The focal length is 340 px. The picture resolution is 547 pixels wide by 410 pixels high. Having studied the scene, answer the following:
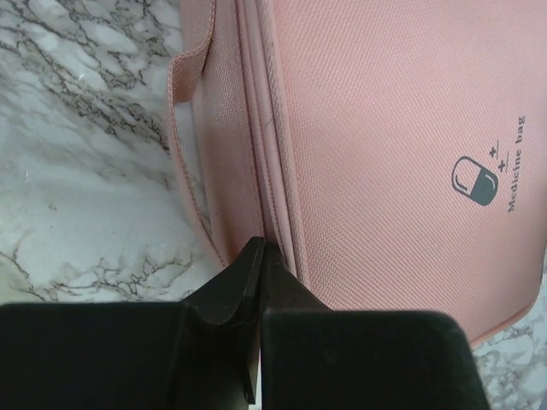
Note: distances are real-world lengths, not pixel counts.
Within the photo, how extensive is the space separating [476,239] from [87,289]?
0.728ft

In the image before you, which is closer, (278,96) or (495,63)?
(278,96)

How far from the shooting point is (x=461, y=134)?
0.162 metres

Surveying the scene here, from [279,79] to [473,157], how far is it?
111 millimetres

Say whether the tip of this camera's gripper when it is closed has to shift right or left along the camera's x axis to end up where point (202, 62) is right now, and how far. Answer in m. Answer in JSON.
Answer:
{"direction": "left", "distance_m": 0.030}

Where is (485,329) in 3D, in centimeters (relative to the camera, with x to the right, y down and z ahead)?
(13.2, 7.6, 20.8)

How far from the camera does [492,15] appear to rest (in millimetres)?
163

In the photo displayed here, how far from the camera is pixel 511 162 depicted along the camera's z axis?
182mm

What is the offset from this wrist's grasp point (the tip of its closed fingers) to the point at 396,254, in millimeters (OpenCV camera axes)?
(62, 2, 6)

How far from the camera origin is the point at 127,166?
0.622 feet

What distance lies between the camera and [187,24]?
0.572 ft

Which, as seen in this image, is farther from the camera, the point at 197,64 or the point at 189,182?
the point at 189,182

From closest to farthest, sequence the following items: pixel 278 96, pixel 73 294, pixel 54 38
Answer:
pixel 278 96
pixel 54 38
pixel 73 294

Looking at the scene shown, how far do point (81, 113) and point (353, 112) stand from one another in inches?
5.46

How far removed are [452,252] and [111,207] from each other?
0.188 meters

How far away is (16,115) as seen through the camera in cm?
16.1

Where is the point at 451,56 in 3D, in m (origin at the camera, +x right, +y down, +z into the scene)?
(0.082, -0.071, 0.155)

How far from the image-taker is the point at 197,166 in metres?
0.206

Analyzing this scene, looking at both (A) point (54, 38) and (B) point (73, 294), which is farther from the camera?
(B) point (73, 294)

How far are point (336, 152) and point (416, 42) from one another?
6.4cm

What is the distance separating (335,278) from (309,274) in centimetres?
1.3

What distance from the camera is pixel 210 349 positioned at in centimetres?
4.8

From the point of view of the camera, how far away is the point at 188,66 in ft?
0.530

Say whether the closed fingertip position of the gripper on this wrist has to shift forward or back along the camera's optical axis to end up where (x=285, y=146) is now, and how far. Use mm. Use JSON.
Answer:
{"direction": "back", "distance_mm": 26}

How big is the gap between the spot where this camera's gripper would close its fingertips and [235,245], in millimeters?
23

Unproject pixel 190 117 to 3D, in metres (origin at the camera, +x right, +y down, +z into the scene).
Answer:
(-0.051, -0.054, 0.198)

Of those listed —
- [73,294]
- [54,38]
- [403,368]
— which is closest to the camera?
[403,368]
